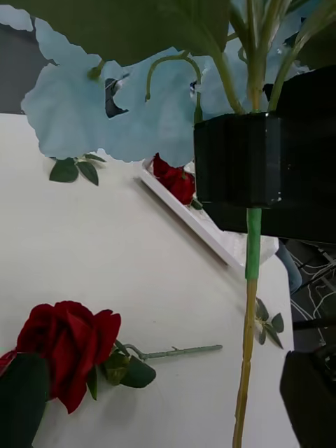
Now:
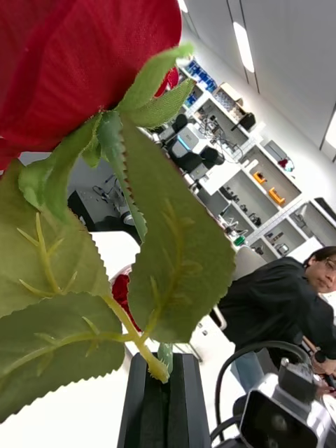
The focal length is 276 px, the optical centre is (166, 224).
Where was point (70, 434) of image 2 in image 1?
[153, 276]
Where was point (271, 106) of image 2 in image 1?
out of view
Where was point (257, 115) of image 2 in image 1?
out of view
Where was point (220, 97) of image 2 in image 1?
out of view
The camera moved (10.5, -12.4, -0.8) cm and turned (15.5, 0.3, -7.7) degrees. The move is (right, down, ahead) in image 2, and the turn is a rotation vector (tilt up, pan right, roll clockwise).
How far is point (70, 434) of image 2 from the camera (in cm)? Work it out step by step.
In image 1: (153, 276)
Lens distortion: too large to triangulate
Estimated depth ≈ 41.4 cm
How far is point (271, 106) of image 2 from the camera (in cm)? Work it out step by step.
In image 1: out of view, so can't triangulate
Estimated depth ≈ 563.7 cm
